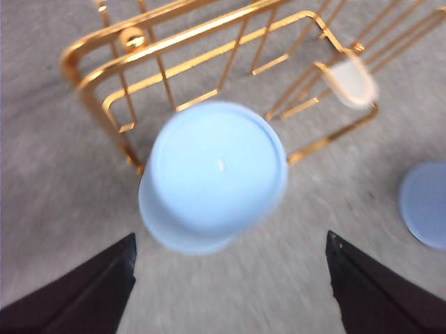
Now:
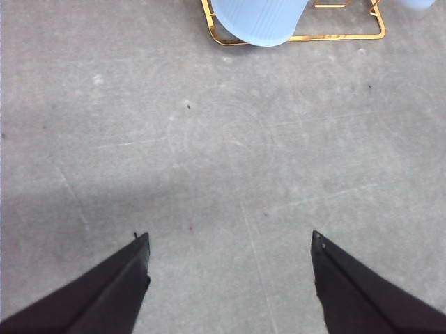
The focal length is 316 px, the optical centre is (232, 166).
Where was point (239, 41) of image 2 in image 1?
hidden
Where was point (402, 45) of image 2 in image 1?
[402, 114]
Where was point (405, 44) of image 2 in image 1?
[407, 111]
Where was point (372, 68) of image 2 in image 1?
[370, 168]
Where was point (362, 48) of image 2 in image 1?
[351, 145]
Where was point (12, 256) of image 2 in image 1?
out of view
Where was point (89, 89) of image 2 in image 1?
out of view
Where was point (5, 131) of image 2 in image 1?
out of view
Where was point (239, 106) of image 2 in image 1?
[221, 300]
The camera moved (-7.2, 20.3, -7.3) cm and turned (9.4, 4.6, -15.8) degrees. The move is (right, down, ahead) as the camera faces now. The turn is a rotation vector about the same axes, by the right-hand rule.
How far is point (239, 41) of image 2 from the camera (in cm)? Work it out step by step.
Match in image 1: hidden, so can't triangulate
Estimated depth ~ 33.4 cm
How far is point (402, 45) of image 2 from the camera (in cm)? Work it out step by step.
Match in image 1: (402, 114)
Lens distortion: small
With the camera's turn undone = (402, 114) rotated by (-9.4, -4.6, 15.8) degrees = (371, 209)
Parallax in y = 209 - 45 = 164 px
Pixels from centre = 209 - 166 = 43 px
Depth = (focal length * move down - pixels from centre * move ahead) / parallax = (316 * 20.3 - 43 * (-7.3)) / 164 = (6414.8 - (-313.9)) / 164 = 6728.7 / 164 = 41.0 cm
